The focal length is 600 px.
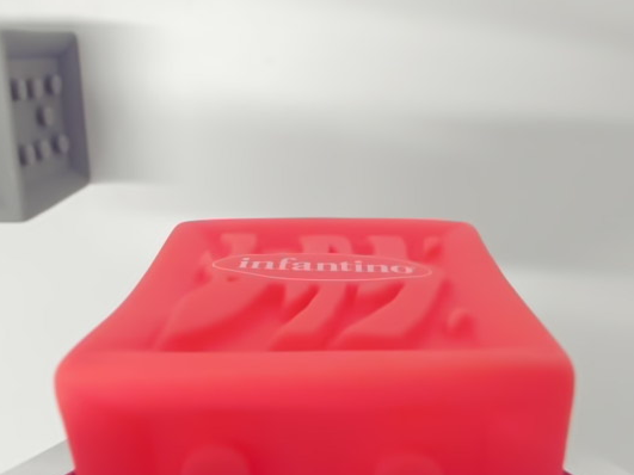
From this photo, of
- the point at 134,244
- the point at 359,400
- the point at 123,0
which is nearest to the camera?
the point at 359,400

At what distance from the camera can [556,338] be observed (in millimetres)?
243

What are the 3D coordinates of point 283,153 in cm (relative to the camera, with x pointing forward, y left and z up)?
(22.6, 1.2, 3.2)

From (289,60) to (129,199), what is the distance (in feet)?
0.264

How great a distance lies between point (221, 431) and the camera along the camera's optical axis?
68mm

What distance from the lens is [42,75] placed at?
194 millimetres

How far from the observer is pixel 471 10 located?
8.25 inches

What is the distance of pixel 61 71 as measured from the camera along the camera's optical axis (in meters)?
0.209

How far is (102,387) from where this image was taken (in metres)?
0.067

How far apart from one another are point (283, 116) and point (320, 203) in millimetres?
35

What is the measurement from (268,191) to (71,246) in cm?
8.0

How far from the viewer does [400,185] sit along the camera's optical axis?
228 mm

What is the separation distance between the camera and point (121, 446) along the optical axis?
70mm

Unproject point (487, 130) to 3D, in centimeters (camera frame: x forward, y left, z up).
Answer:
(22.1, -6.3, 3.9)

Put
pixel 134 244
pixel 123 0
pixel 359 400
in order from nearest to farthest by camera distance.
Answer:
pixel 359 400 < pixel 123 0 < pixel 134 244

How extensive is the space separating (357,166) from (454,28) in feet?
0.194

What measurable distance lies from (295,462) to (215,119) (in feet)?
0.566

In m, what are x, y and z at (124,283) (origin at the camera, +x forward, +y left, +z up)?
(0.244, 0.076, -0.018)

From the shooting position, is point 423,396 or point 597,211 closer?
point 423,396

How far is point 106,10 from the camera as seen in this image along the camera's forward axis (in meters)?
0.215

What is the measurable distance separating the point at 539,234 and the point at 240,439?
7.47 inches

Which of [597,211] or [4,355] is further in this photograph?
[4,355]

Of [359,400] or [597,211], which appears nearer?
[359,400]
